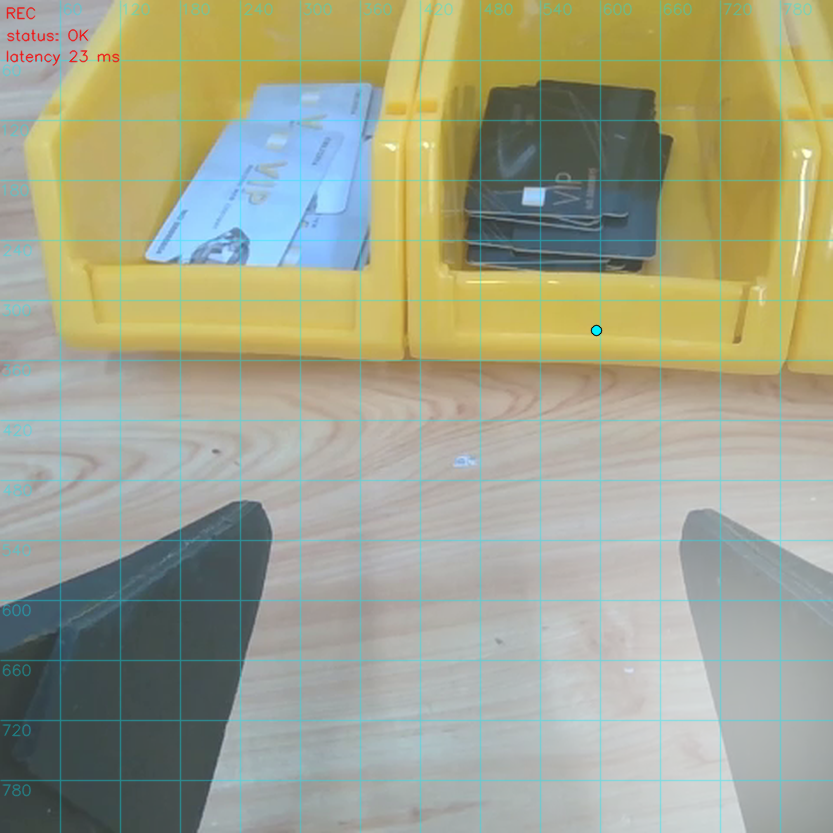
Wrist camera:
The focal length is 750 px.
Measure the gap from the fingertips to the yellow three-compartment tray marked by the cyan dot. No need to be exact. 4 inches.
